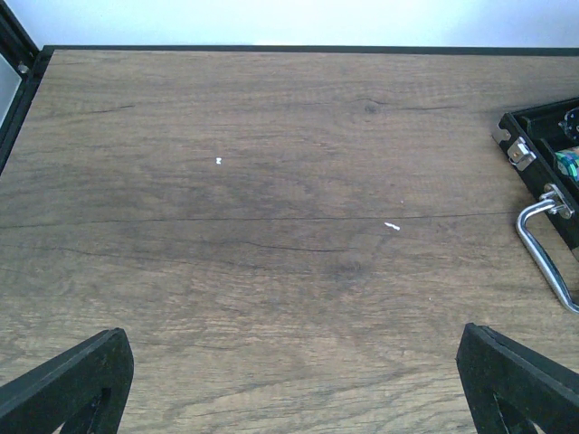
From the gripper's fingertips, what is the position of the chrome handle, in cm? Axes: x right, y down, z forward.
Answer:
(23.1, -4.9, 22.1)
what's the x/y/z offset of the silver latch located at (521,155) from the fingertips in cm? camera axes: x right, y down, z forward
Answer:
(22.0, -9.7, 24.4)
